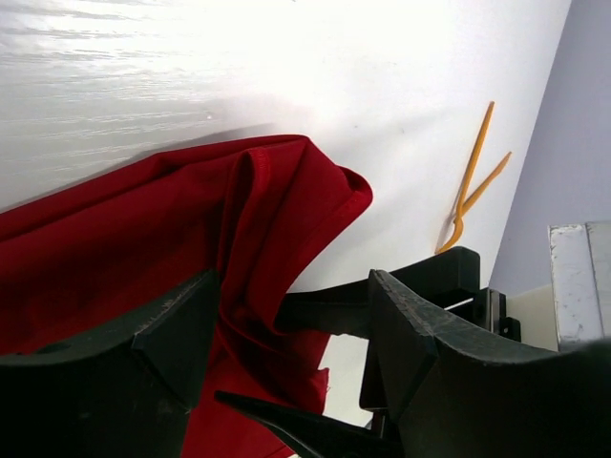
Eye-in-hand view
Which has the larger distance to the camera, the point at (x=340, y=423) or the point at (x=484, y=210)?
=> Between the point at (x=340, y=423) and the point at (x=484, y=210), the one lying at greater depth is the point at (x=484, y=210).
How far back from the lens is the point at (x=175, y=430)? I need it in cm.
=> The distance from the camera to the point at (x=175, y=430) is 9.9 centimetres.
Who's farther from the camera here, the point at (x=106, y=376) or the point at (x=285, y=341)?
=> Of the two, the point at (x=106, y=376) and the point at (x=285, y=341), the farther is the point at (x=285, y=341).
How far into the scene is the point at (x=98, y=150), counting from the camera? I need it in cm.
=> Looking through the camera, the point at (x=98, y=150) is about 13.0 centimetres away.
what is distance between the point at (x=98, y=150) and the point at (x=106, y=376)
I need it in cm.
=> The distance of the point at (x=98, y=150) from the point at (x=106, y=376) is about 9.2 centimetres.
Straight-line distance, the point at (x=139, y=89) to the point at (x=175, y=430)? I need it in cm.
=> The point at (x=175, y=430) lies at a distance from the point at (x=139, y=89) of about 11.3 centimetres.
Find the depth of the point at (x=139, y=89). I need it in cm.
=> The distance from the camera to the point at (x=139, y=89) is 13.4 centimetres.
